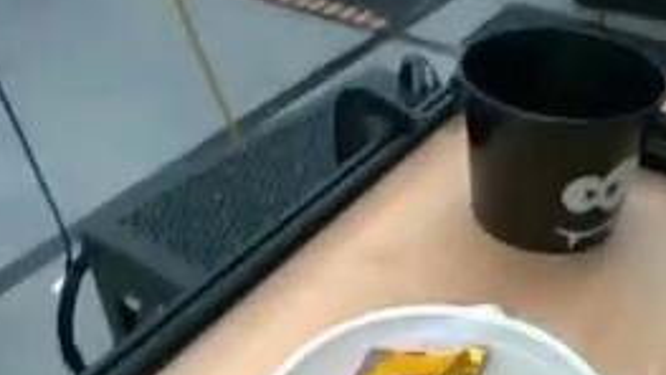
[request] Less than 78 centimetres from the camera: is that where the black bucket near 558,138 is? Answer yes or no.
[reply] Yes
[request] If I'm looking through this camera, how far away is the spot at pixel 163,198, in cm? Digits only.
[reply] 115
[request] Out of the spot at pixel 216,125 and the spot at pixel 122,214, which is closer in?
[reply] spot at pixel 122,214
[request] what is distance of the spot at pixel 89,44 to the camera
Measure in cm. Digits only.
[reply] 296
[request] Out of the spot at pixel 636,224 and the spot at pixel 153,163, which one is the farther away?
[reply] spot at pixel 153,163
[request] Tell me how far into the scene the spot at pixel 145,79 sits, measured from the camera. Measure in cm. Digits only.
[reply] 273
